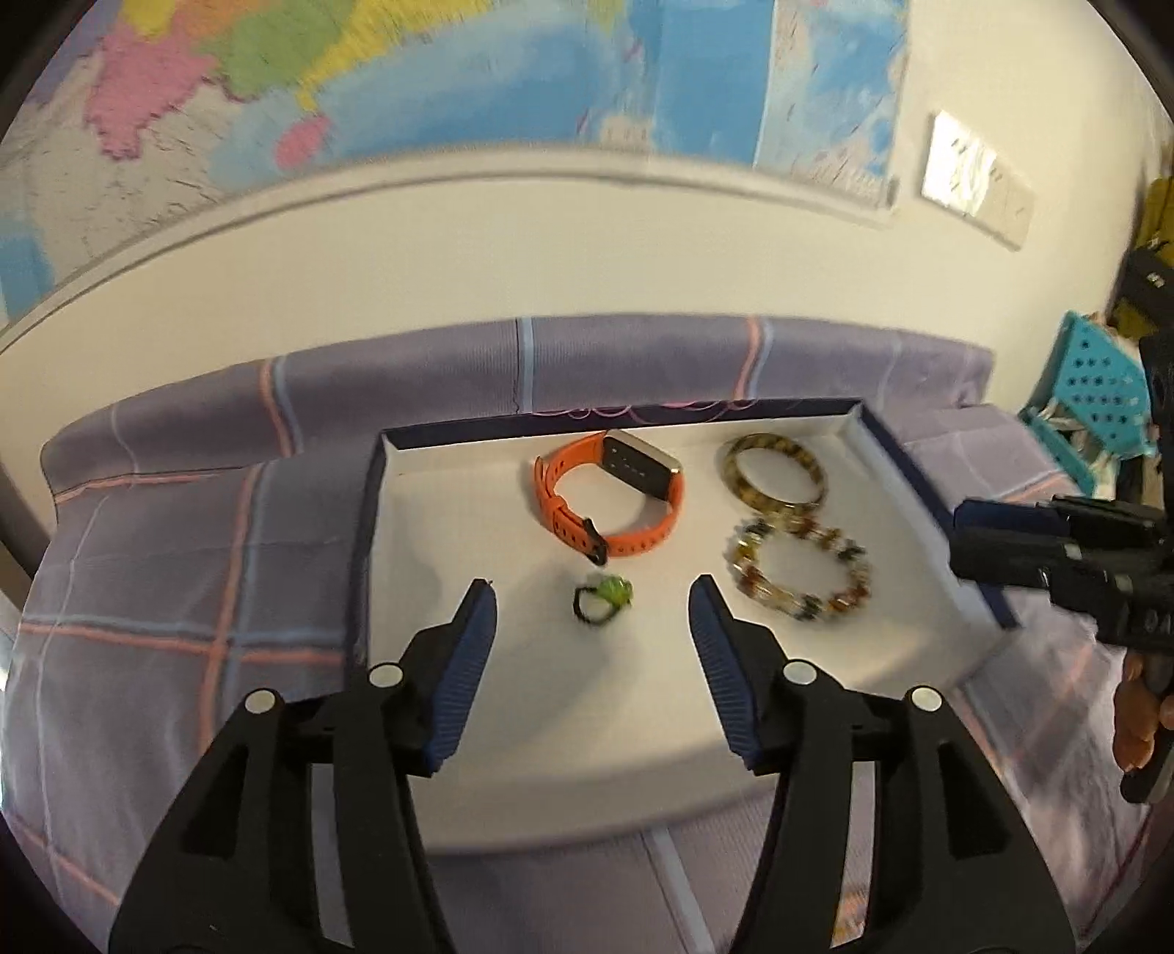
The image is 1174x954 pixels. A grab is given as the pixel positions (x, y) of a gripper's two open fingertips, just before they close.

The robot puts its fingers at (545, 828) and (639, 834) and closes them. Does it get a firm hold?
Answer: No

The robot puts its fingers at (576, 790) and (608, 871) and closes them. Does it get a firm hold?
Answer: Yes

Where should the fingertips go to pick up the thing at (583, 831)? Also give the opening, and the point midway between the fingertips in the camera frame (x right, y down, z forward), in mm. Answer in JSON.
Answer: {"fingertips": [[580, 798], [597, 866]], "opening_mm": 26, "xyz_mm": [-1, 119, 114]}

